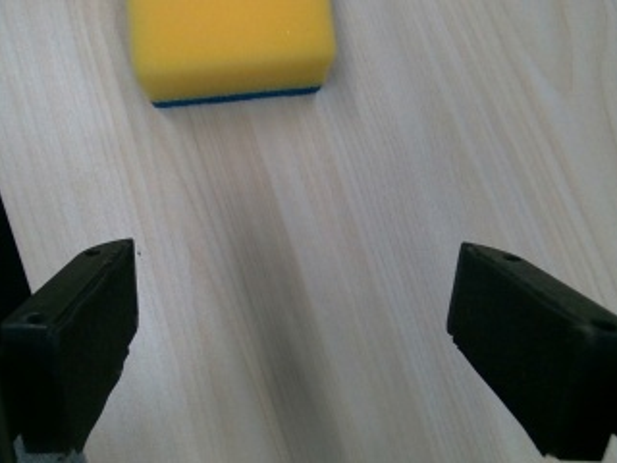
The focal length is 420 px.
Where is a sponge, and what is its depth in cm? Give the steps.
Position in the image: (220, 51)
Edge pixels: (132, 54), (334, 54)
Size in the image = 334 − 132 = 202 px
Actual size ≈ 6.8 cm
Distance from the camera = focal length × actual size ÷ size in the image = 420 × 6.8 ÷ 202 = 14.1 cm
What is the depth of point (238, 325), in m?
0.169
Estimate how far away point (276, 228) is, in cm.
17.0
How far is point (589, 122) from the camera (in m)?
0.174
